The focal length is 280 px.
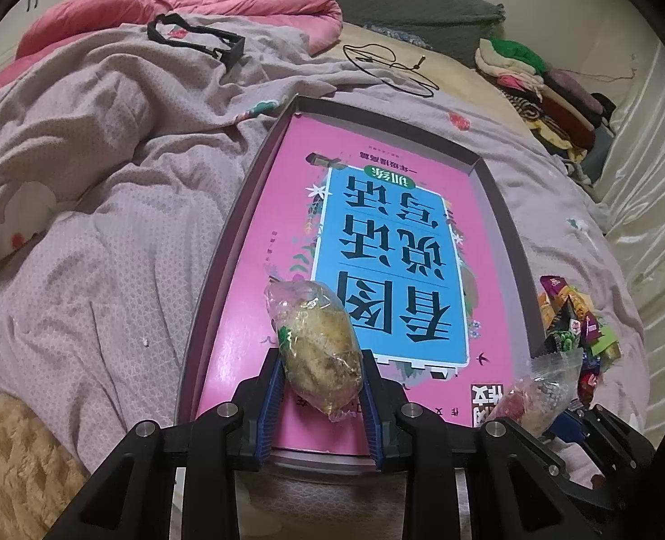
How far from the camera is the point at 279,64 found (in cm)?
32.5

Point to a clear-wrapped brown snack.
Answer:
(317,351)

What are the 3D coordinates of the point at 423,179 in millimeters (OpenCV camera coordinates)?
(93, -92, 261)

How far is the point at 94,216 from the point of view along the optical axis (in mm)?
164

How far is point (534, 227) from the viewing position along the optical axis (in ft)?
0.938

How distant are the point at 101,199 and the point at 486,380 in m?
0.343

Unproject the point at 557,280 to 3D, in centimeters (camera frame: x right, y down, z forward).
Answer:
(23.0, 0.7, 21.6)

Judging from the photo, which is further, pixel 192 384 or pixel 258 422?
pixel 192 384

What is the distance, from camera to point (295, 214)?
7.68 inches

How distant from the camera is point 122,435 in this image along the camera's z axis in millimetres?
104

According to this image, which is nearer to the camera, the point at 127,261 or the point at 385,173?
the point at 127,261

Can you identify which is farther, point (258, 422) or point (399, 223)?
point (399, 223)

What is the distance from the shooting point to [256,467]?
0.059 m

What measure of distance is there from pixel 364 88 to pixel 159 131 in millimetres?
328

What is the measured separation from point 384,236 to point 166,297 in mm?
155

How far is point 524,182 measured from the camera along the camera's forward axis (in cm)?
35.4

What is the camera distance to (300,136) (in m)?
0.245

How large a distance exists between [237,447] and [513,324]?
8.59 inches
